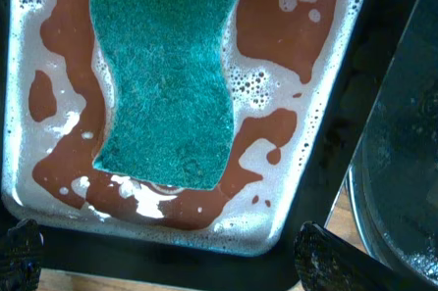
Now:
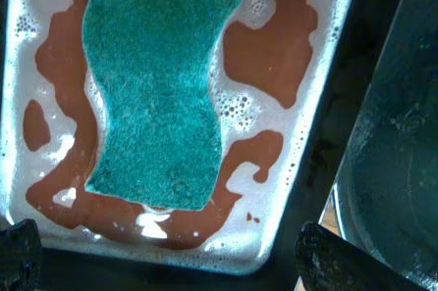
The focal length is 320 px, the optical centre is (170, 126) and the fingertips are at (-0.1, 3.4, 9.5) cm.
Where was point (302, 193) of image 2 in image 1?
[316, 174]
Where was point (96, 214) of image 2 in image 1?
[104, 192]
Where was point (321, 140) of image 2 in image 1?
[337, 119]
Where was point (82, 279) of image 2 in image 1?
[89, 258]
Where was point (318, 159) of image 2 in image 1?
[334, 138]
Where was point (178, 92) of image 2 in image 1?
[190, 66]
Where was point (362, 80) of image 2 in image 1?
[385, 54]
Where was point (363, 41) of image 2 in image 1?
[386, 13]
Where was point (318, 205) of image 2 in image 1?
[333, 186]
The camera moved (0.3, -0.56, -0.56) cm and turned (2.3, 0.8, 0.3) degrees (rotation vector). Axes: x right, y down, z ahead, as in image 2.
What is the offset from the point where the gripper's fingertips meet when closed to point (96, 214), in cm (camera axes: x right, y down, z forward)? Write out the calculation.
Match in image 1: (104, 192)
Lens distortion: small
With the camera's turn undone = (104, 192) rotated by (-2.3, -0.8, -0.3) degrees = (99, 206)
Parallax in y = 206 − 214 = -8 px, too small to triangulate
Depth ≈ 19.6 cm
Right of the camera = (x − centre x) × depth / focal length = (96 − 170) × 19.6 / 320 = -4.5 cm
Down from the camera = (y − centre y) × depth / focal length = (214 − 126) × 19.6 / 320 = 5.4 cm
Offset = (right, down, depth) − fingertips = (-4.5, 5.4, 19.6) − (-0.1, 3.4, 9.5) = (-4.4, 2.0, 10.1) cm
Between the fingers? no
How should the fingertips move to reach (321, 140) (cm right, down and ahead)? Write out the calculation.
Match in image 1: (337, 119)
Lens distortion: small
With the camera's turn undone = (337, 119) rotated by (-2.3, -0.8, -0.3) degrees = (331, 131)
Parallax in x = 331 − 321 = 10 px
Pixels from centre = 331 − 170 = 161 px
Depth = (focal length × move right − pixels from centre × move ahead) / parallax = (320 × 0.3 − 161 × (-0.56)) / 10 = (96 − (-90.16)) / 10 = 186.16 / 10 = 18.6 cm
Right of the camera = (x − centre x) × depth / focal length = (321 − 170) × 18.6 / 320 = 8.8 cm
Down from the camera = (y − centre y) × depth / focal length = (140 − 126) × 18.6 / 320 = 0.8 cm
Offset = (right, down, depth) − fingertips = (8.8, 0.8, 18.6) − (-0.1, 3.4, 9.5) = (8.9, -2.6, 9.1) cm
Between the fingers? no
